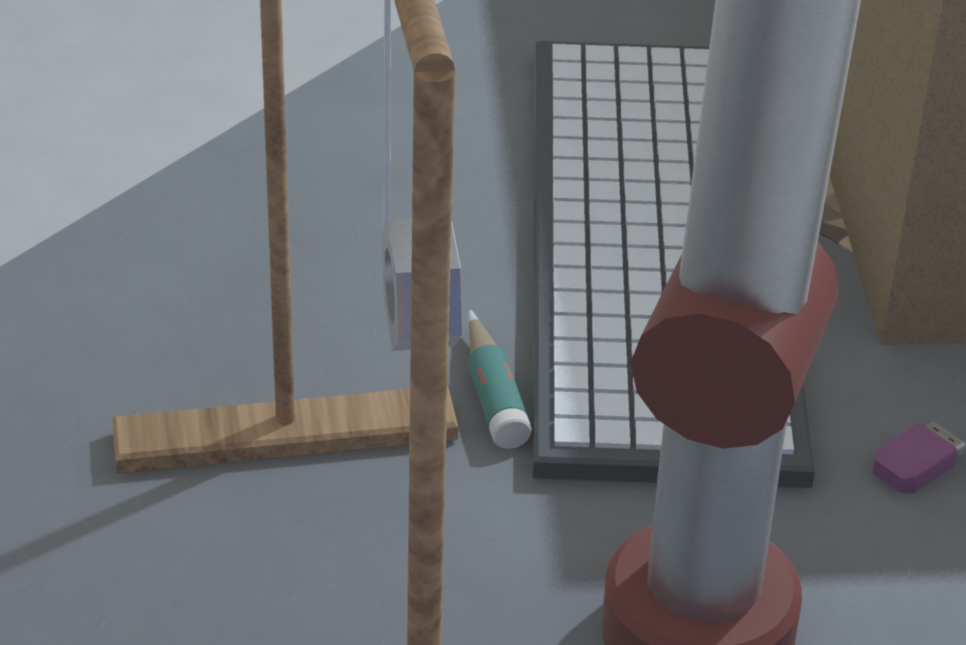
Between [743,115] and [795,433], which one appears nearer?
[743,115]

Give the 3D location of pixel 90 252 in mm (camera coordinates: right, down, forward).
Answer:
(-204, -36, 1204)

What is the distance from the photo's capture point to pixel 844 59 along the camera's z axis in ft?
2.635

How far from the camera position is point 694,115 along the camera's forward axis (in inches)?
50.64

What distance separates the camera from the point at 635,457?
1075mm

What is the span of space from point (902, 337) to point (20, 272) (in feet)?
1.472

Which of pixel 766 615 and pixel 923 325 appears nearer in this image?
pixel 766 615

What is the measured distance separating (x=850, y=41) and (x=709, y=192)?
0.076 meters

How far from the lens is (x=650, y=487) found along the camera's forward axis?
108.0 centimetres

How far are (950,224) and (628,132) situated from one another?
21.9 cm

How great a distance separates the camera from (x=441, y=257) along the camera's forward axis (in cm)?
52.6

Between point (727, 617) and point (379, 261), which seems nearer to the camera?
point (727, 617)

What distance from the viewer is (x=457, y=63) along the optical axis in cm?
135.1

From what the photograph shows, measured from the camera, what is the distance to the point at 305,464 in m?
1.085

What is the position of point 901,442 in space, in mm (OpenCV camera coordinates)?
(196, 56, 1090)

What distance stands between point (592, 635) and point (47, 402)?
294mm

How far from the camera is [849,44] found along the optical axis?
2.631 feet

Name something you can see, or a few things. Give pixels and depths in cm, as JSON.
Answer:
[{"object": "plug", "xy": [917, 457], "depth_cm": 108.2}]
